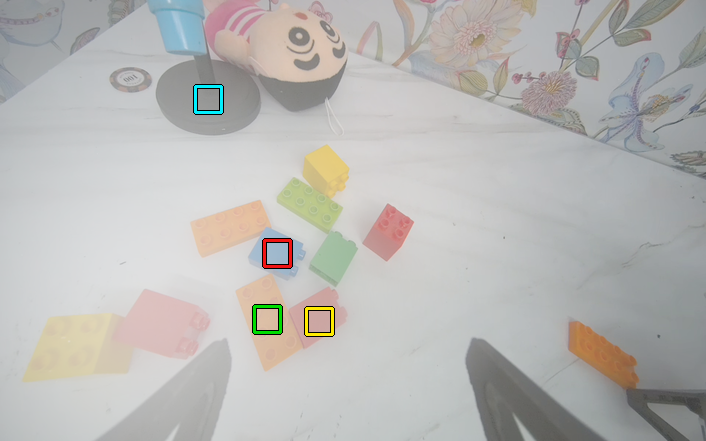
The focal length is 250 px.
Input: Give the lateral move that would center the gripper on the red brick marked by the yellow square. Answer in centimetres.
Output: 2.5 cm to the left
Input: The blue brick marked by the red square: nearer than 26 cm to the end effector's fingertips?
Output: Yes
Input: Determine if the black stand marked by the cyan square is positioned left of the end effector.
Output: Yes
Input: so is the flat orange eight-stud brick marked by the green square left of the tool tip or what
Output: Yes
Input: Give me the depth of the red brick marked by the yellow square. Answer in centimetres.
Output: 20.1 cm
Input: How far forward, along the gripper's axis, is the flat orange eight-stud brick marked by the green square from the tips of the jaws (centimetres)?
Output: 7.9 cm
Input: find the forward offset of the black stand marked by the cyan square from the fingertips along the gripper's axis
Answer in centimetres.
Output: 24.3 cm
